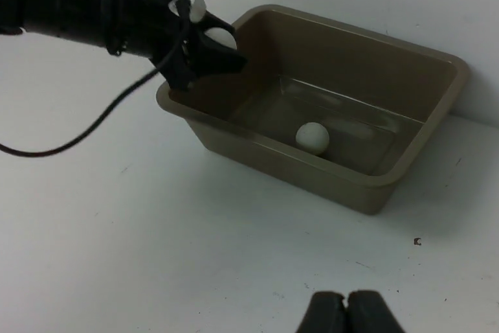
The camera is 51.0 centimetres above the table.
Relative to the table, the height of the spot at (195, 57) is 17.9 centimetres.
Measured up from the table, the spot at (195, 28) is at 19.9 centimetres.
